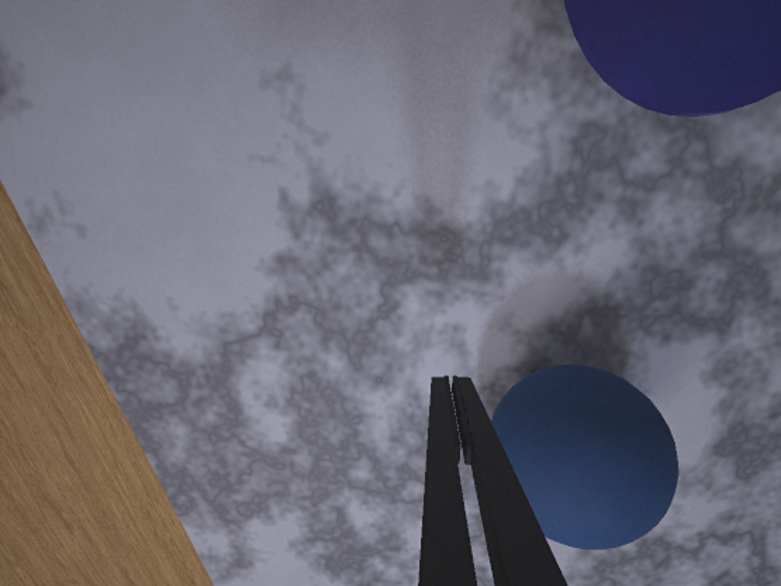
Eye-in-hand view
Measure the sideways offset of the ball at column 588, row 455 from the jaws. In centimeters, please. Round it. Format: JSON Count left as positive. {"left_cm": -4}
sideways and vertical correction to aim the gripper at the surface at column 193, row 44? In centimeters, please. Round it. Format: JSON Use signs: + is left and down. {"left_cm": 8, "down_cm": -10}
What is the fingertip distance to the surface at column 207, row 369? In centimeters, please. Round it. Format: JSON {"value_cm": 11}
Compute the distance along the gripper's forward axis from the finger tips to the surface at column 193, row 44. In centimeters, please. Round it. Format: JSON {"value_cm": 5}
